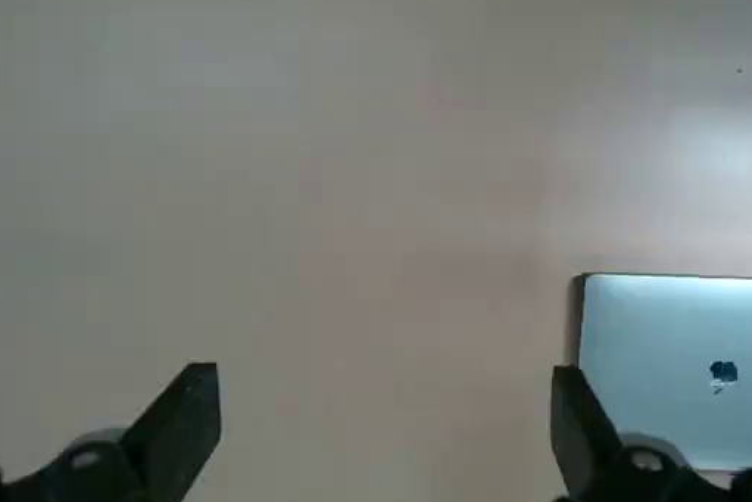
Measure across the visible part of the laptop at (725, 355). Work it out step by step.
True size ≈ 20.8 cm
Endpoints: (720, 470), (729, 278)
Apparent size = √((729 − 720)² + (470 − 278)²) = 192 px
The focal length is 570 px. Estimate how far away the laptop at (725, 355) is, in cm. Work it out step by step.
Depth = focal length × true size ÷ apparent size = 570 × 20.8 ÷ 192 = 61.8 cm
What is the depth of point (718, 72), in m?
0.57
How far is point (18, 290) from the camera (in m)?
0.60
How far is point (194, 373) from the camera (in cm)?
13.2
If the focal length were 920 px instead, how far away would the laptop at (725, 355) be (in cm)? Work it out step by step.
Depth = focal length × true size ÷ apparent size = 920 × 20.8 ÷ 192 = 99.7 cm
